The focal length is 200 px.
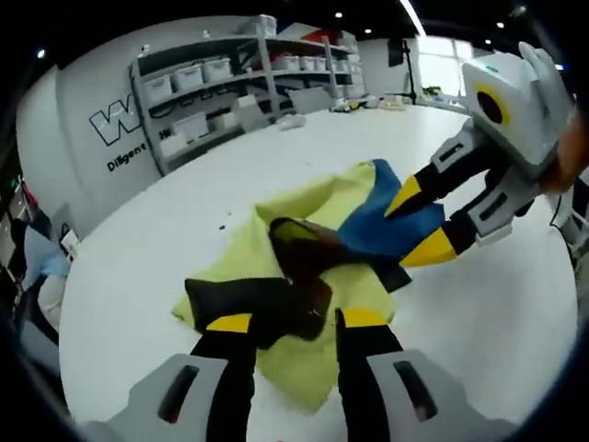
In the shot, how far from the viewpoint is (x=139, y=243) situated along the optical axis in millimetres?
290

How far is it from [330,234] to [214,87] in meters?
2.798

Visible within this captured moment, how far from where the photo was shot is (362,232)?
0.592ft

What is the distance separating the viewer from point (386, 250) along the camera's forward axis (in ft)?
0.559

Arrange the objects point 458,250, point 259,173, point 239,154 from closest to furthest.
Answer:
point 458,250, point 259,173, point 239,154

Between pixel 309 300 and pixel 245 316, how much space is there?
0.050m

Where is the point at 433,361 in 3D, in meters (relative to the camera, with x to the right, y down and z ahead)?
(0.103, 0.107, 0.092)

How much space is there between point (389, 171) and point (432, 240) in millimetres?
161

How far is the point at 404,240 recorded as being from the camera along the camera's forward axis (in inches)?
7.19

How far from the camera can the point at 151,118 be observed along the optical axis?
1.545 meters

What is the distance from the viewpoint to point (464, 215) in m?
0.103

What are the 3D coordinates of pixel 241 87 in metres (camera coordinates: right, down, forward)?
(-0.827, -1.937, 2.276)

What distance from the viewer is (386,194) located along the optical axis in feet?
0.725

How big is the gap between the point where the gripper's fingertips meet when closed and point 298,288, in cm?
1.0

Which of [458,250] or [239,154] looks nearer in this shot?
[458,250]

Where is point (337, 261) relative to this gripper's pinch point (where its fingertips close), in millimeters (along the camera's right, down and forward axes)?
(33, -17, 28)

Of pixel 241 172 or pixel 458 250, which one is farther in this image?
pixel 241 172

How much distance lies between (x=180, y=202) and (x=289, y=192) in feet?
1.074

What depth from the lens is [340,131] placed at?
2.056ft

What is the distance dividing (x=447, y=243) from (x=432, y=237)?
0.014 m

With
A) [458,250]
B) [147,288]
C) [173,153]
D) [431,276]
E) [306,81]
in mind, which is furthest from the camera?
[306,81]

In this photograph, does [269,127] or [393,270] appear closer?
[393,270]

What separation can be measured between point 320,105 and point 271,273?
5.175 ft

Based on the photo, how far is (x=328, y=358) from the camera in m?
0.110

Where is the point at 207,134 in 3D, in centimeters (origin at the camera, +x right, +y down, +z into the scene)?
(-101.1, -95.0, 186.0)

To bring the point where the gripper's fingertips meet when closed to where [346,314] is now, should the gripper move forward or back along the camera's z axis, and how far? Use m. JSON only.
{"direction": "back", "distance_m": 0.031}

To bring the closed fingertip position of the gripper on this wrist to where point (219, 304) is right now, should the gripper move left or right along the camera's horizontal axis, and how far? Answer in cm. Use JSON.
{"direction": "left", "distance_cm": 5.2}
